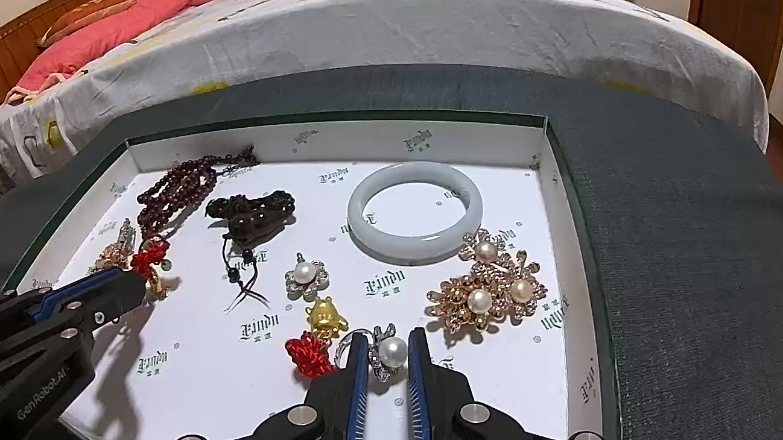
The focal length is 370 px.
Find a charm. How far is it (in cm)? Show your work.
Pixel: (308, 276)
Endpoints: (301, 295), (314, 260)
Span in the image = √((314 - 301)² + (295 - 260)²) = 37 px
Physical span ≈ 1.7 cm
Distance = focal length · physical span / span in the image = 370 · 1.7 / 37 = 17.0 cm
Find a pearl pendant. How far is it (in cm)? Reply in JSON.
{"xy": [479, 301], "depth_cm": 13.4}
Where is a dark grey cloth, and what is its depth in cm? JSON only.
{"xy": [686, 270], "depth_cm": 14.8}
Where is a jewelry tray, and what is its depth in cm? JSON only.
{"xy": [184, 363], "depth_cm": 14.3}
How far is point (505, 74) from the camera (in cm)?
35.9
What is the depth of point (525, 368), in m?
0.129
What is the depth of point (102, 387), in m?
0.134
